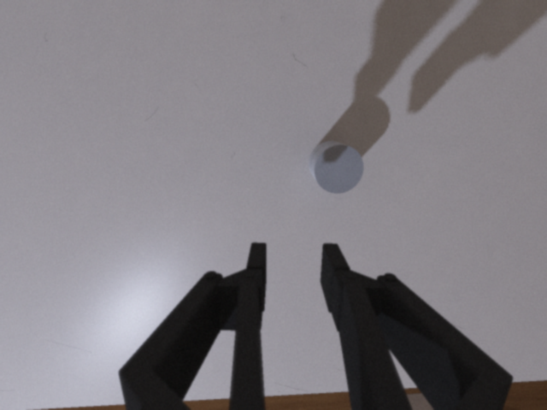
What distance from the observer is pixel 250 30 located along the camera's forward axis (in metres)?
0.180

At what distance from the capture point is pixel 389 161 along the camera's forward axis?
8.20 inches

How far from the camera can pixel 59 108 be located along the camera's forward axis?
0.642 feet

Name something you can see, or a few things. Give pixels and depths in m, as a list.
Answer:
- cylinder (336, 166): 0.178 m

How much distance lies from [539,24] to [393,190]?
0.144 metres

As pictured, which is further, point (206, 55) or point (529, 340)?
point (529, 340)

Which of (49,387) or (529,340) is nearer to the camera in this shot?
(529,340)

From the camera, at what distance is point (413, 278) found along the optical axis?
243 millimetres

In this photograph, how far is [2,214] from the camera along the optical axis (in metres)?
0.222

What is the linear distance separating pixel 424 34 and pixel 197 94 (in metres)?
0.165

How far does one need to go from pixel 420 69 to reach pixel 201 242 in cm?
21.7

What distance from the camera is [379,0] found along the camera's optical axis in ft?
0.572

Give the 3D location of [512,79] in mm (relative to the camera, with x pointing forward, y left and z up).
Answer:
(190, -173, 91)

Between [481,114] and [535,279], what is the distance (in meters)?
0.169

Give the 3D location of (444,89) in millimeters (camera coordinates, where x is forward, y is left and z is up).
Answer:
(192, -126, 85)

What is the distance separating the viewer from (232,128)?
200 millimetres

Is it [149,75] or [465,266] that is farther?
[465,266]

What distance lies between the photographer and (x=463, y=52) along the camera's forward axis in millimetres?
184
